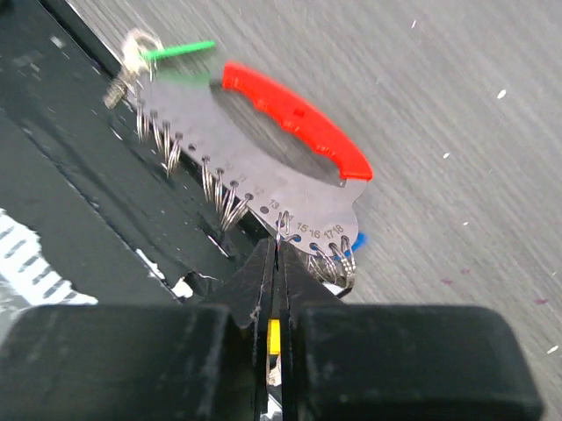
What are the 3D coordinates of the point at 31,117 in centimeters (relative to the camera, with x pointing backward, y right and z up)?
(-21.2, -15.6, 5.8)

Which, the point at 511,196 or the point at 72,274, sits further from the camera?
the point at 511,196

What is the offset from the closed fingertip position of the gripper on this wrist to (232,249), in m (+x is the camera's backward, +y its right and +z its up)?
(-0.074, -0.030, -0.008)

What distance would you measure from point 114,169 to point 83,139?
27 millimetres

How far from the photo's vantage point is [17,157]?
0.687 feet

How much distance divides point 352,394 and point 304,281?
0.221 ft

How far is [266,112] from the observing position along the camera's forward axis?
227 millimetres

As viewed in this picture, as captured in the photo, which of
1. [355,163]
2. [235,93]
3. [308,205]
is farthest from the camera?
[235,93]

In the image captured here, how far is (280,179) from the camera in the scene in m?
0.186

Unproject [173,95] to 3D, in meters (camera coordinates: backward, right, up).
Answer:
(-0.217, -0.069, 0.073)

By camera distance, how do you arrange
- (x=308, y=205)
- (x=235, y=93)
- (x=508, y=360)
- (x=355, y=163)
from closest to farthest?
(x=508, y=360) < (x=308, y=205) < (x=355, y=163) < (x=235, y=93)

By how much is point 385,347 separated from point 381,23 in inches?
10.04

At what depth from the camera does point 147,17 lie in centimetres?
22.2

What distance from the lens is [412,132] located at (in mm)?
236

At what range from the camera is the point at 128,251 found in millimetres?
215

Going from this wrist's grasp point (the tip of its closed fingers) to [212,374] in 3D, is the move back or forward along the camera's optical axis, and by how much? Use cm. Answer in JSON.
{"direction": "back", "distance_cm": 10.7}

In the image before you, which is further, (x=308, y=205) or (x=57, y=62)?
(x=57, y=62)

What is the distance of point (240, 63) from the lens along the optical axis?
226mm

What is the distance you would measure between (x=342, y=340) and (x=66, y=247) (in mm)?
224

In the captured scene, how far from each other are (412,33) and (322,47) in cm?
6.5

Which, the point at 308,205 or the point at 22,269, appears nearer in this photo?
the point at 308,205

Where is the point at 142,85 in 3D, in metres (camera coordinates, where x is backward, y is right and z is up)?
(-0.217, -0.088, 0.079)

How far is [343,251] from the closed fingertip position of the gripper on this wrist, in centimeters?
3.4

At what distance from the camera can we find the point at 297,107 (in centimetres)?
21.6

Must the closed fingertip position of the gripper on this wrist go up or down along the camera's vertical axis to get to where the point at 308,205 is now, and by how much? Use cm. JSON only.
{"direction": "up", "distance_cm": 2.0}

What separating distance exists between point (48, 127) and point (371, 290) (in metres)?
0.232

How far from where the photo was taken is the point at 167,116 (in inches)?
8.37
